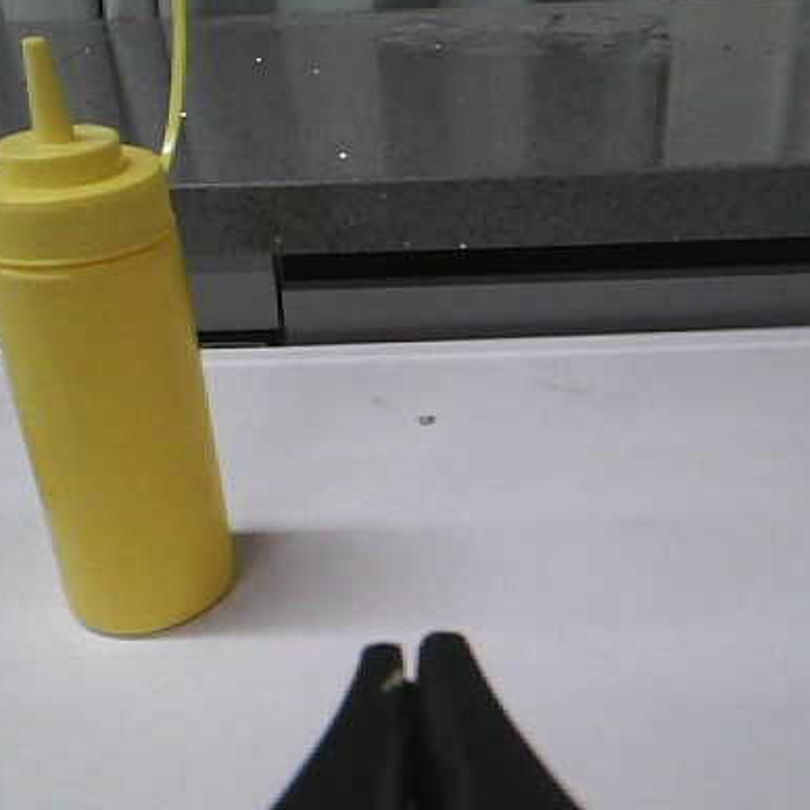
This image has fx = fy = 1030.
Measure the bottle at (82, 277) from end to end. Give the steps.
Physical size ≈ 20.1 cm
Opposite edges: (29, 38), (162, 629)
Apparent size = √((162 − 29)² + (629 − 38)²) = 606 px
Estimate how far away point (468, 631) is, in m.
0.37
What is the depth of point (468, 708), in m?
0.10
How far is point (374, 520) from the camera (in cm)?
43.7
